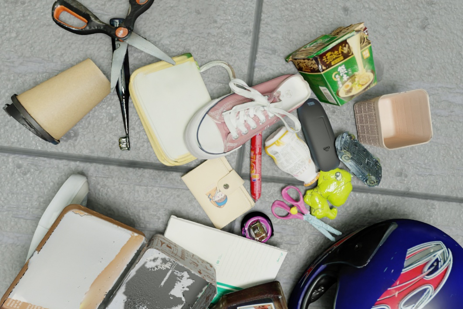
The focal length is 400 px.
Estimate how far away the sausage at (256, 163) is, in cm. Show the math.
Opposite edges: (256, 135), (255, 202)
Real size across the view: about 11.9 cm
Apparent size = sqrt((256 - 255)^2 + (202 - 135)^2) = 67 px
Depth = focal length * real size / apparent size = 400 * 11.9 / 67 = 71.0 cm
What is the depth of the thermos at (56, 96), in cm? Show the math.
Opposite edges: (25, 127), (93, 62)
Real size across the view: about 14.5 cm
Apparent size = sqrt((93 - 25)^2 + (127 - 62)^2) = 94 px
Depth = focal length * real size / apparent size = 400 * 14.5 / 94 = 61.7 cm
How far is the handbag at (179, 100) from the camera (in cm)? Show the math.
Opposite edges: (182, 54), (181, 164)
Real size across the view: about 18.5 cm
Apparent size = sqrt((182 - 181)^2 + (164 - 54)^2) = 110 px
Depth = focal length * real size / apparent size = 400 * 18.5 / 110 = 67.3 cm
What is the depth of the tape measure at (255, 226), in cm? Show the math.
Opposite edges: (240, 227), (273, 227)
Real size across the view: about 5.7 cm
Apparent size = 273 - 240 = 33 px
Depth = focal length * real size / apparent size = 400 * 5.7 / 33 = 69.1 cm
